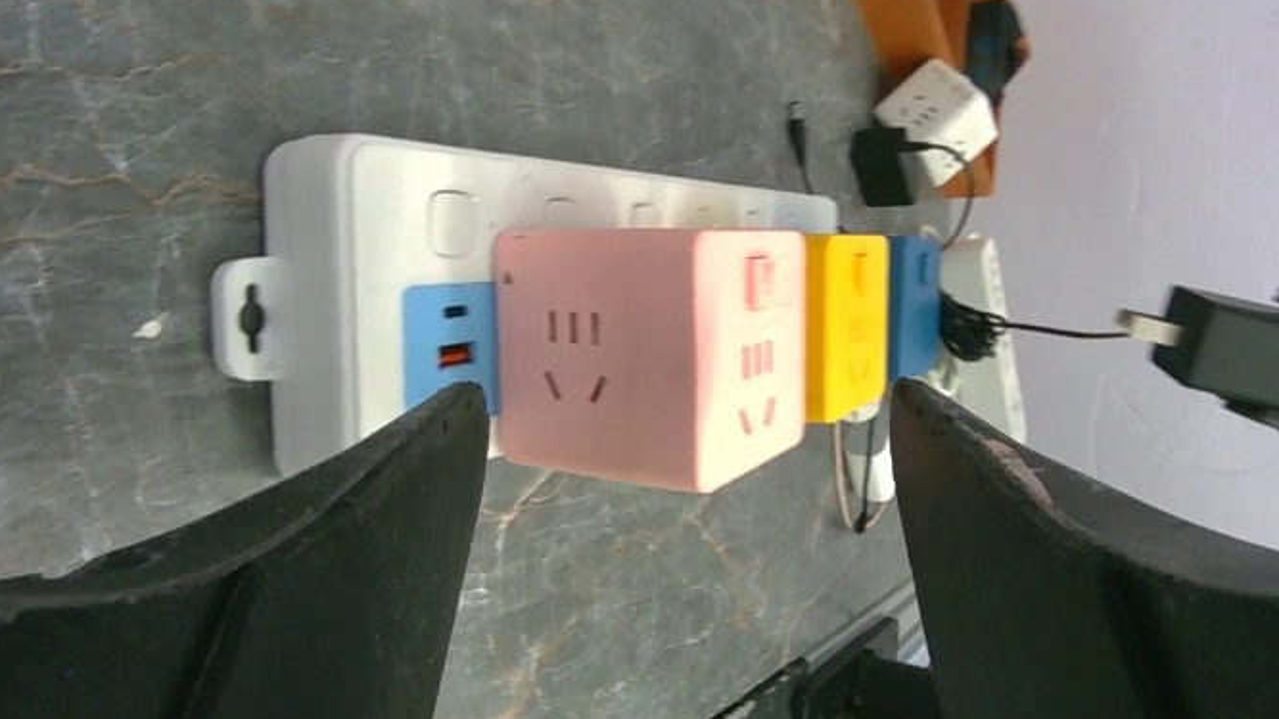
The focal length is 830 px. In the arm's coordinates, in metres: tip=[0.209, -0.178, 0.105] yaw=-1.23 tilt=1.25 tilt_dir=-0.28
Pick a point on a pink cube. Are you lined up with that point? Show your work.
Pink cube: pixel (651, 317)
Spot straight below the gripper: (320, 379)
Error right in the picture ≈ 0.027 m
Error up in the picture ≈ 0.015 m
Picture right, in the arm's axes = (cos(yaw), sin(yaw)) = (cos(-1.23), sin(-1.23)) = (0.334, -0.942)
Picture up, in the arm's axes = (-sin(yaw), cos(yaw)) = (0.942, 0.334)
Move = error right × picture right + error up × picture up = 0.027 × (0.334, -0.942) + 0.015 × (0.942, 0.334) = (0.023, -0.020) m
New position = tip + move = (0.209, -0.178) + (0.023, -0.020) = (0.232, -0.198) m
Length of the move = √(0.023² + (-0.020)²) = 0.030 m
Lined up (within 0.02 m)? 0.030 ≥ 0.02, so no
